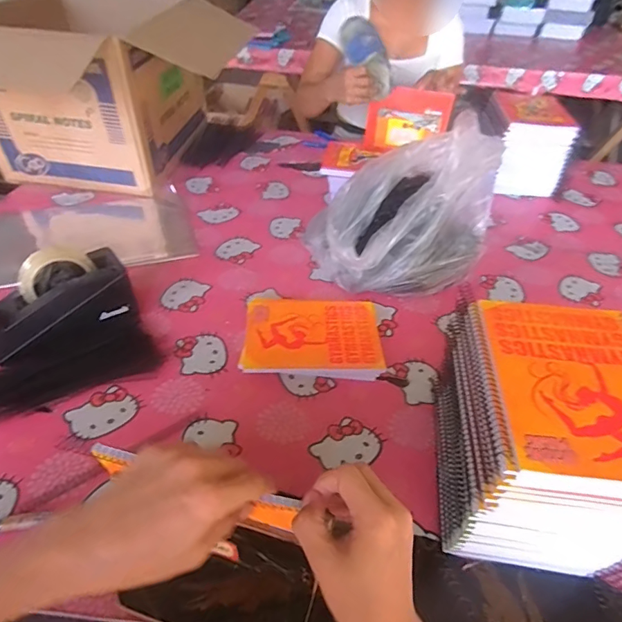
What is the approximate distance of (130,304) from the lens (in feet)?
2.34

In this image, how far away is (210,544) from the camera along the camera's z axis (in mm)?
304

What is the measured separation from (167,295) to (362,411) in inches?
15.59

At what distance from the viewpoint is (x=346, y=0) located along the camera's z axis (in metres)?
1.34

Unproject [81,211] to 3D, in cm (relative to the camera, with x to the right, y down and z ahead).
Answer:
(-50.9, -21.8, 102.5)

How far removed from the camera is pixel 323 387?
0.64 m

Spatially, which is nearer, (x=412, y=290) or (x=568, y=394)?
(x=568, y=394)

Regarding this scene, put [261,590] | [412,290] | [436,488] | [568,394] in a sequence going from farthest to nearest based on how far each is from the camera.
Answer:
[412,290], [436,488], [261,590], [568,394]

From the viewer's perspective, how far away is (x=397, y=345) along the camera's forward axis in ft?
2.32

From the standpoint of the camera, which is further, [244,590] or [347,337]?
[347,337]

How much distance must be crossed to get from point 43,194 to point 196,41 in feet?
1.58

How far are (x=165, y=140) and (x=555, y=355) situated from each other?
3.219 feet

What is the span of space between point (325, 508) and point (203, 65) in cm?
104.7

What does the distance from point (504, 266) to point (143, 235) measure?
775mm

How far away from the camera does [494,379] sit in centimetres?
39.8

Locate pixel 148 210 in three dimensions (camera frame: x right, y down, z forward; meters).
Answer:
(-0.371, -0.226, 1.049)

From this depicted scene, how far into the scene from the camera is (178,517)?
11.15 inches

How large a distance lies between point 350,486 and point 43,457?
42.6 centimetres

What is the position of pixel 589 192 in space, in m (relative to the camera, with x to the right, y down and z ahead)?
(0.687, -0.289, 1.125)

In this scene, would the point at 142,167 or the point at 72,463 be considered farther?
the point at 142,167

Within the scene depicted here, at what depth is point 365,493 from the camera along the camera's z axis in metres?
0.31

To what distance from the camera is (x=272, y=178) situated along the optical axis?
1.14 meters

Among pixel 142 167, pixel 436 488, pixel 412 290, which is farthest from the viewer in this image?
pixel 142 167
